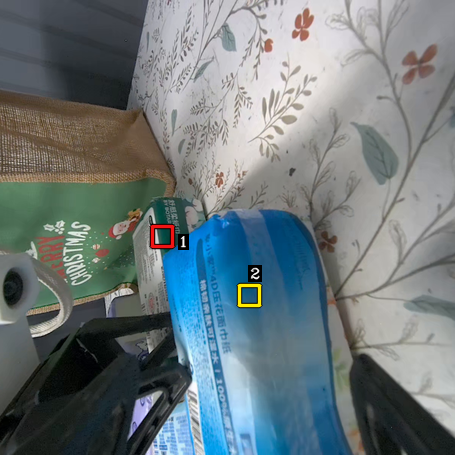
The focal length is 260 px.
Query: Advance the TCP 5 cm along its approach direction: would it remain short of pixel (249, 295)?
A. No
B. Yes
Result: A
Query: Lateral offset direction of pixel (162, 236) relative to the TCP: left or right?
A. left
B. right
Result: A
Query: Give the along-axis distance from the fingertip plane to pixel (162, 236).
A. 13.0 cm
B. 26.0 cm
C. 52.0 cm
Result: A
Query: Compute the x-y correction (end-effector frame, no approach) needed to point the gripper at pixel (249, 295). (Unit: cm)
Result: 0.0 cm to the right, 1.3 cm up.
